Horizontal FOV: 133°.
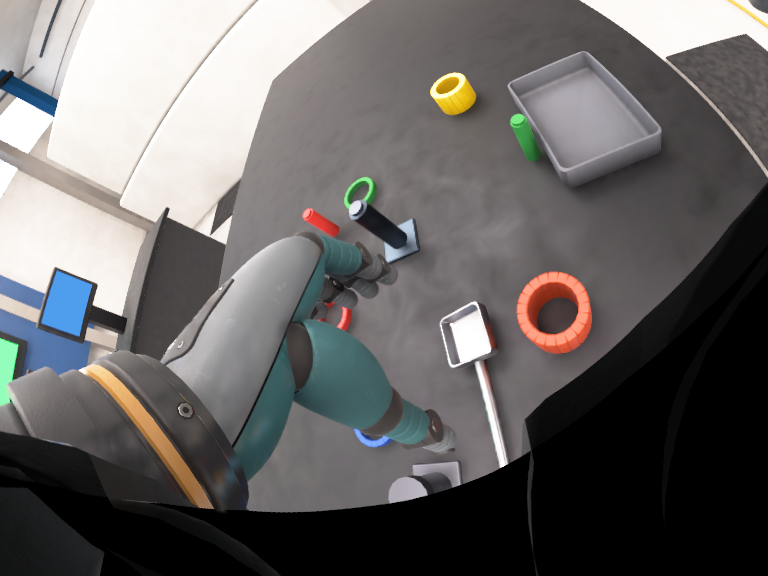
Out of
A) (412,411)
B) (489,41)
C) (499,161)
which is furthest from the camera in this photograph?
(489,41)

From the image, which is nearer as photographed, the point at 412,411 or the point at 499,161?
the point at 412,411

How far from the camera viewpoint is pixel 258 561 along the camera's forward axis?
18mm

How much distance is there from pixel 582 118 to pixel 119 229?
6.164m

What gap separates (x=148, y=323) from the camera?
1956mm

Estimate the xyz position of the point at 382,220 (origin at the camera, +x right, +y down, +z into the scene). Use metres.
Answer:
(-0.002, -0.079, 0.381)

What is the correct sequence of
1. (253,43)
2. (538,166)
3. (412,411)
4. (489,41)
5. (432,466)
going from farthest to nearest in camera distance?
1. (253,43)
2. (489,41)
3. (538,166)
4. (432,466)
5. (412,411)

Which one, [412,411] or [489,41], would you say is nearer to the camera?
[412,411]

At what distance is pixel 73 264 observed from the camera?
344.1cm

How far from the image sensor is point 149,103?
2.311 m

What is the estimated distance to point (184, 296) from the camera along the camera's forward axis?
227.9cm

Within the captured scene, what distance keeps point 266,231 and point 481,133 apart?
486 mm

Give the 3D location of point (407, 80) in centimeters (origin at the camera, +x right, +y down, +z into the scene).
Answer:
(4.6, -40.9, 56.5)

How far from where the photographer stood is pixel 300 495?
0.395m

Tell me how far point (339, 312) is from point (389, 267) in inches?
10.41

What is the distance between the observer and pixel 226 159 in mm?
3067

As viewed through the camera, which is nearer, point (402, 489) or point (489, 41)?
point (402, 489)

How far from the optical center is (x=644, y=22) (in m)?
1.031

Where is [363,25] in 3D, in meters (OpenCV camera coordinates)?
(-0.067, -0.864, 0.852)

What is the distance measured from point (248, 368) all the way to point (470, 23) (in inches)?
29.59

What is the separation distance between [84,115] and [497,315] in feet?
13.651

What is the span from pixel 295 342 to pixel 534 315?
251 millimetres

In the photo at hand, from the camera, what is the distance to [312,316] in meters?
0.205
